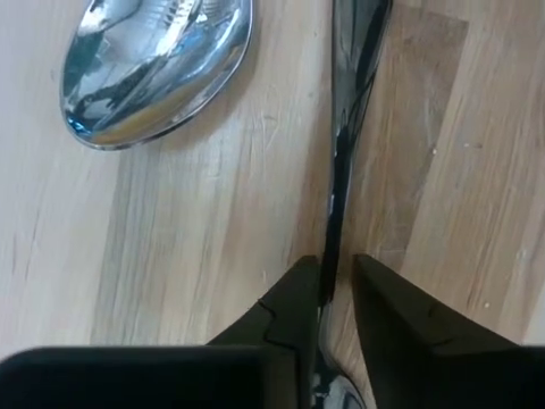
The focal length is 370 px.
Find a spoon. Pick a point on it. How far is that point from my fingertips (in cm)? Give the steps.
Where the fingertips would meet: pixel (339, 272), depth ~ 11.0 cm
Spoon: pixel (156, 55), depth ~ 8.1 cm
Ahead = object depth - fingertip depth = 8.1 - 11.0 = -2.9 cm
Right of the fingertips ~ -4.3 cm
Down from the fingertips ~ -5.3 cm
Total distance = sqrt(ahead**2 + right**2 + down**2) = sqrt((-2.9)**2 + (-4.3)**2 + (-5.3)**2) = 7.4 cm
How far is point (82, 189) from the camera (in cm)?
9.9
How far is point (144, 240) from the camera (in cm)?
10.1
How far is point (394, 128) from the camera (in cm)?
9.7
